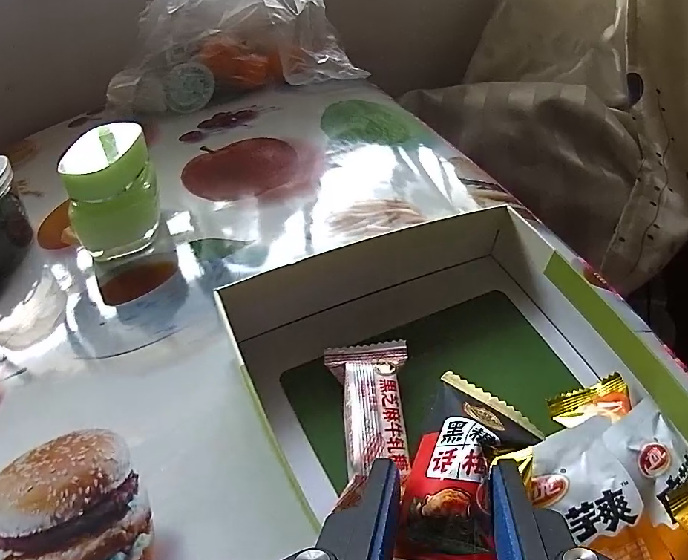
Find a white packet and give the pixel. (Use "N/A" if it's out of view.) [600, 491]
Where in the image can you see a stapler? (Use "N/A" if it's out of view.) N/A
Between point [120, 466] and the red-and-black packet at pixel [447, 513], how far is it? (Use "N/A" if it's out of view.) 5.3 in
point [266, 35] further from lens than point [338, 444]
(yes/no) yes
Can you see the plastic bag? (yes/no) yes
